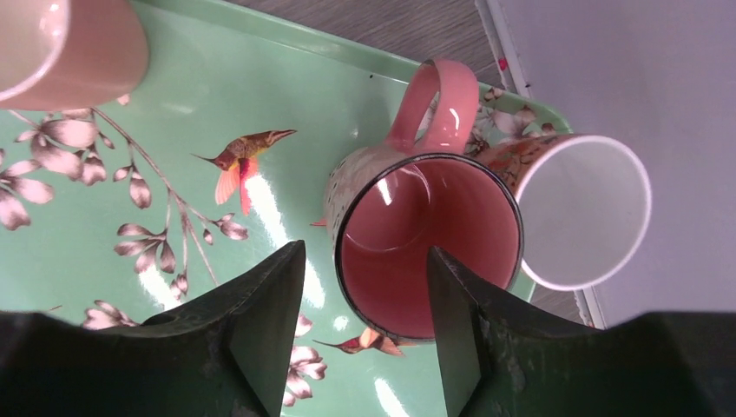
Prompt: The pink cup at [415, 199]: still ahead of the fingertips after they advance 0.15m in the direction they face?
Response: No

Prompt: How far must the arm move sideways so the gripper is aligned with the tray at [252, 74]?
Response: 0.075m left or so.

Prompt: how far do the fingers have to go forward to get to the tray
Response: 0.142m along the approach axis.

Prompt: How far left or right of the fingertips is the pink cup at [415, 199]?
Response: From here, 0.033m right.

